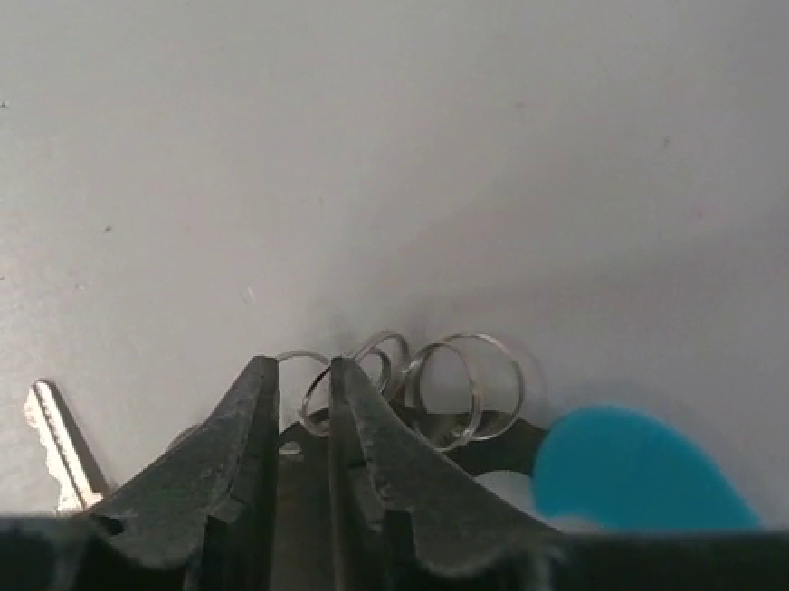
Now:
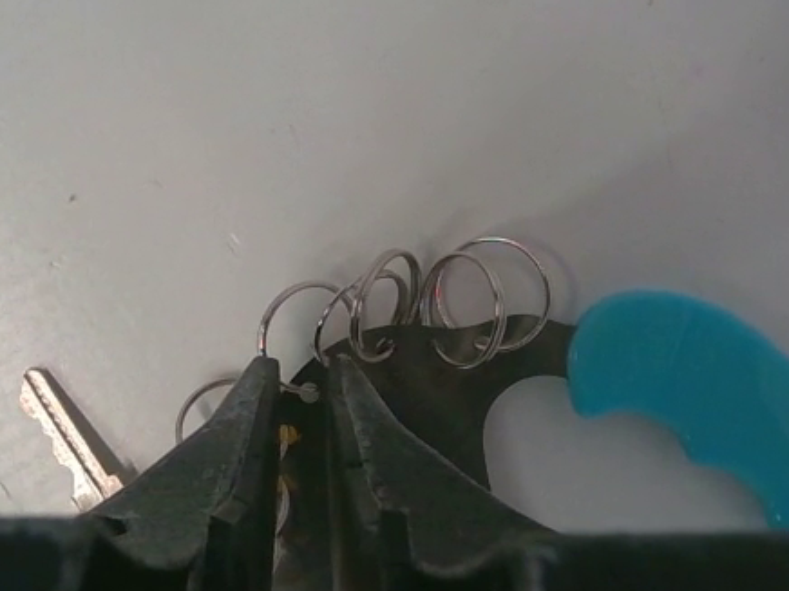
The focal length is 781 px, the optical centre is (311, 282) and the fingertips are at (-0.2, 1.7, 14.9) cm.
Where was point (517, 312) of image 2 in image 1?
[492, 408]
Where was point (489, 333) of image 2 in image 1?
[465, 422]
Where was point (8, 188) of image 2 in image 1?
[50, 210]
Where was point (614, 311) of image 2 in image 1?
[585, 422]
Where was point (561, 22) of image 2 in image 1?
[578, 150]
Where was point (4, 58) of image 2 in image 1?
[70, 91]
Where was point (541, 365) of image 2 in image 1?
[509, 461]
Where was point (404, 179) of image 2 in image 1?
[408, 268]
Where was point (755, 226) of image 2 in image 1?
[725, 366]
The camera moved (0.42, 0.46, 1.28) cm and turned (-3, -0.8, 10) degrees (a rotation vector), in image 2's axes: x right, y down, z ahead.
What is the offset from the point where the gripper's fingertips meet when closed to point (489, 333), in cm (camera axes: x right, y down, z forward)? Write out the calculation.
Same point in image 1: (465, 422)
Lens distortion: small
Without the rotation = (465, 422) rotated by (3, 0.8, -10) degrees = (494, 351)
Parallax in y = 351 − 333 = 18 px
Pixels from centre = 351 − 282 = 69 px
Depth = (focal length × move down − pixels from centre × move ahead) ÷ parallax = (781 × 0.46 − 69 × 1.28) ÷ 18 = (359.26 − 88.32) ÷ 18 = 270.94 ÷ 18 = 15.1 cm
Right of the camera = (x − centre x) × depth ÷ focal length = (489 − 311) × 15.1 ÷ 781 = 3.4 cm
Down from the camera = (y − centre y) × depth ÷ focal length = (333 − 282) × 15.1 ÷ 781 = 1.0 cm
From the fingertips = (right, down, depth) − fingertips = (3.4, 1.0, 15.1) − (-0.2, 1.7, 14.9) = (3.6, -0.7, 0.2) cm
Is that point where the fingertips would close? maybe
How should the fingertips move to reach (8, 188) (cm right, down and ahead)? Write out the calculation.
Same point in image 1: (50, 210)
Lens distortion: small
Without the rotation = (50, 210) rotated by (3, 0.8, -10) degrees = (49, 215)
Parallax in x = 49 − 8 = 41 px
Pixels from centre = 49 − 311 = -262 px
Depth = (focal length × move right − pixels from centre × move ahead) ÷ parallax = (781 × 0.42 − (-262) × 1.28) ÷ 41 = (328.02 − (-335.36)) ÷ 41 = 663.38 ÷ 41 = 16.2 cm
Right of the camera = (x − centre x) × depth ÷ focal length = (8 − 311) × 16.2 ÷ 781 = -6.3 cm
Down from the camera = (y − centre y) × depth ÷ focal length = (188 − 282) × 16.2 ÷ 781 = -1.9 cm
From the fingertips = (right, down, depth) − fingertips = (-6.3, -1.9, 16.2) − (-0.2, 1.7, 14.9) = (-6.1, -3.6, 1.3) cm
Is that point where the fingertips would close? no
